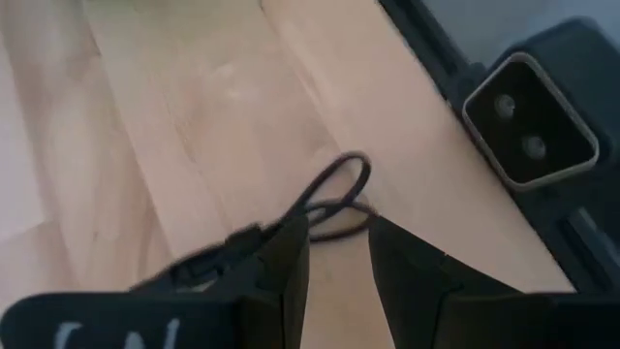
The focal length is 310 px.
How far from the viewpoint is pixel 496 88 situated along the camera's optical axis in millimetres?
117

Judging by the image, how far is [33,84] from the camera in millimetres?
174

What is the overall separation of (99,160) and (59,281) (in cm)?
6.0

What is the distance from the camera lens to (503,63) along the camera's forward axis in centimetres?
11.0

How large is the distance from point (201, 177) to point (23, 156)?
0.10m

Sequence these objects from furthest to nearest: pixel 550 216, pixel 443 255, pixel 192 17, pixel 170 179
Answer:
pixel 192 17
pixel 170 179
pixel 550 216
pixel 443 255

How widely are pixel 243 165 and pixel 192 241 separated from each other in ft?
0.14

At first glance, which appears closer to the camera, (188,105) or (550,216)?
(550,216)

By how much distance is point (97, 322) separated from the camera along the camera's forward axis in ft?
0.12

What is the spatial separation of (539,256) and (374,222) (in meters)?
0.09

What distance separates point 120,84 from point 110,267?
0.10 m

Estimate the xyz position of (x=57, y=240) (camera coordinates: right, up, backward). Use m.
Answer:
(-0.124, -0.031, -0.151)

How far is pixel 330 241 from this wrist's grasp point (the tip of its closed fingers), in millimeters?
33

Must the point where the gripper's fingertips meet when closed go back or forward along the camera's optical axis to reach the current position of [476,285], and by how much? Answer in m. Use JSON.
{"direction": "back", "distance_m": 0.049}

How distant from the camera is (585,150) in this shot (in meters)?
0.10

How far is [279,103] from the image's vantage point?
6.29 inches

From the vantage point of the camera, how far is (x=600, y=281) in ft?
0.42

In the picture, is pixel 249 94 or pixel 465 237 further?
pixel 249 94

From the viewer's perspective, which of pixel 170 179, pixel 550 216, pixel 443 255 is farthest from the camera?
pixel 170 179

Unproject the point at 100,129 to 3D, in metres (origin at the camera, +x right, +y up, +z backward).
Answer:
(-0.112, 0.025, -0.164)

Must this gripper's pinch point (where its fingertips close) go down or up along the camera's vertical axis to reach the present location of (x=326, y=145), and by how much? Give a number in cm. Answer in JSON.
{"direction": "up", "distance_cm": 3.4}

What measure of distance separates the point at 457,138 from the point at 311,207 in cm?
7.7

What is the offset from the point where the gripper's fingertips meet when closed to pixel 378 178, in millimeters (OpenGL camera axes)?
(21, 18, -37)

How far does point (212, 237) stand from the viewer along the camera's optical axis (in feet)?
0.48

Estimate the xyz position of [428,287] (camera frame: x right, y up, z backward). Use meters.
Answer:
(0.024, -0.023, -0.065)

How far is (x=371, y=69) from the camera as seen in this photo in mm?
161
